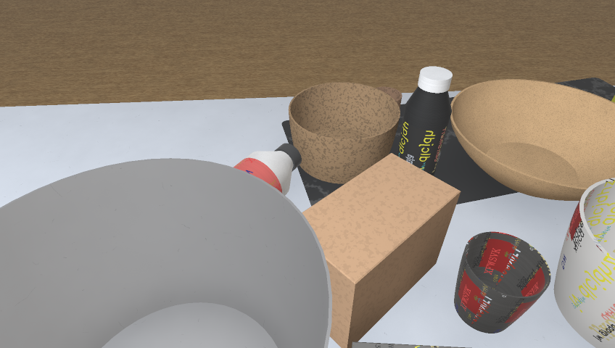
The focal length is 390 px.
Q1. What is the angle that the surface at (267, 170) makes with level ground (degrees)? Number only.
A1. 32

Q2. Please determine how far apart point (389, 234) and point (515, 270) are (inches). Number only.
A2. 5.0

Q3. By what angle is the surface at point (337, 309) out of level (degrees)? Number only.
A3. 90

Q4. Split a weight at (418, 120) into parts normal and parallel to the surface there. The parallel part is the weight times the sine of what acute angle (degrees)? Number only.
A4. 89

